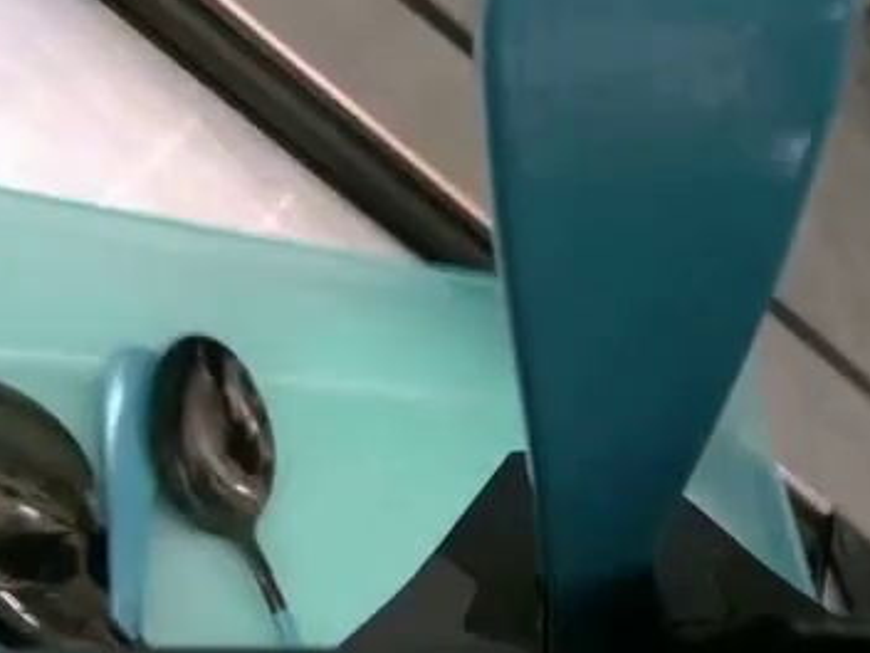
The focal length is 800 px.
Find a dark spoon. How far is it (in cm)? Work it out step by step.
Location: (211, 431)
Edges: (170, 499), (273, 486)
Apparent size = sqrt((273 - 170)**2 + (499 - 486)**2) = 104 px
Physical size ~ 2.6 cm
Depth = focal length * physical size / apparent size = 800 * 2.6 / 104 = 20.0 cm
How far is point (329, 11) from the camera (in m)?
1.552
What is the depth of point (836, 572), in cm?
33.3
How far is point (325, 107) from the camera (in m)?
0.287
